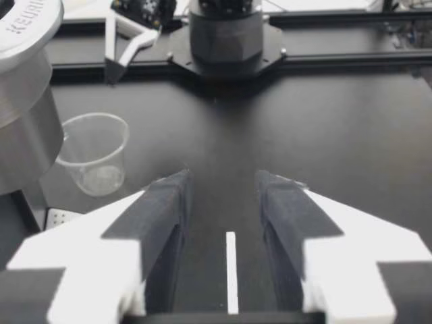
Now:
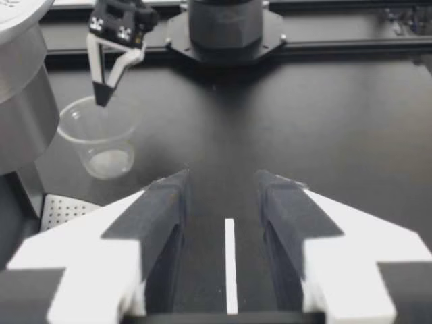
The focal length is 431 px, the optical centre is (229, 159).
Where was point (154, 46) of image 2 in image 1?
[155, 61]
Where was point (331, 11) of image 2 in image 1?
[331, 24]
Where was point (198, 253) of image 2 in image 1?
[200, 267]
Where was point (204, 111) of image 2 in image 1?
[206, 124]
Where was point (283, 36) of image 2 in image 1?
[284, 50]
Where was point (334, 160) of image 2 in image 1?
[334, 173]
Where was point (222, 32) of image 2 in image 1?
[223, 46]
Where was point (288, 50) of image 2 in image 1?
[288, 64]
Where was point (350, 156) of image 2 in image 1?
[350, 169]
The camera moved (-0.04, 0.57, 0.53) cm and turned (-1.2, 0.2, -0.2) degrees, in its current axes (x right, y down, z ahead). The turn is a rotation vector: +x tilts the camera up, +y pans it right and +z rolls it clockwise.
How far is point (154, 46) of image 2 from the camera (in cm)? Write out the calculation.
In image 1: (155, 61)
Lens distortion: small
With the camera's turn undone = (155, 61) rotated by (1.2, -0.2, 0.2) degrees = (153, 51)
Parallax in y = 51 - 46 = 5 px, too small to triangulate
Estimated depth ~ 70.0 cm
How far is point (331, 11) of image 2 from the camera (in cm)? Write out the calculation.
In image 1: (331, 24)
Lens distortion: small
With the camera's turn undone = (331, 24) rotated by (1.2, -0.2, 0.2) degrees = (331, 14)
Parallax in y = 14 - 11 = 3 px, too small to triangulate
Estimated depth ~ 80.4 cm
